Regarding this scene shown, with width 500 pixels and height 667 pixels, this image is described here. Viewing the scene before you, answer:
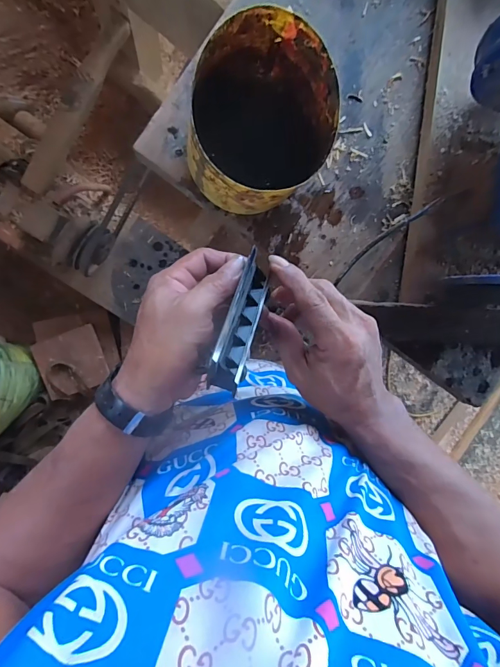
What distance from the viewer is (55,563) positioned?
283 mm

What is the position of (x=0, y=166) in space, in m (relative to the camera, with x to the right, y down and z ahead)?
(-0.654, -0.434, 0.919)

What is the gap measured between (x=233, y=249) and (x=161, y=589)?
1.11 m

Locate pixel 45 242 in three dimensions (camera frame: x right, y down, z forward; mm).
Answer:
(-534, -236, 923)

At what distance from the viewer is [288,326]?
32.8 centimetres

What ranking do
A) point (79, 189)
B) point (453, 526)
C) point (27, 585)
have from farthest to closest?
point (79, 189)
point (453, 526)
point (27, 585)

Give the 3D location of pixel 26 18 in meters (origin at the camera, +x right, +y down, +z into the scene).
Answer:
(-0.719, -1.008, 1.140)

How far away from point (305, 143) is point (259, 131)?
64 millimetres

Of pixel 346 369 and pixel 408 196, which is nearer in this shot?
pixel 346 369

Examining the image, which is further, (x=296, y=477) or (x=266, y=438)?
(x=266, y=438)

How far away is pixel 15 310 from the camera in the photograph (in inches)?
49.76

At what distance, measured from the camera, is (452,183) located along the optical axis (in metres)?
0.52

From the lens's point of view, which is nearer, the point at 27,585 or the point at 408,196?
the point at 27,585

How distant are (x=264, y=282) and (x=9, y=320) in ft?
4.30

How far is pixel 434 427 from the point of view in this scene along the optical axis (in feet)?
5.10

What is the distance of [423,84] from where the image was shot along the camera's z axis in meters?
0.55

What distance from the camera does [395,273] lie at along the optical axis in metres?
0.58

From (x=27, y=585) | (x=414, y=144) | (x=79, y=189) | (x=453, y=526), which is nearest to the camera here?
(x=27, y=585)

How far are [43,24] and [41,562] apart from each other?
1540 mm

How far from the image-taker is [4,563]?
0.878 ft

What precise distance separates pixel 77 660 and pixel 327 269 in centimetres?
51.2

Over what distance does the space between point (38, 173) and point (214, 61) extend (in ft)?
2.32

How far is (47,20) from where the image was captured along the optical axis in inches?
45.02
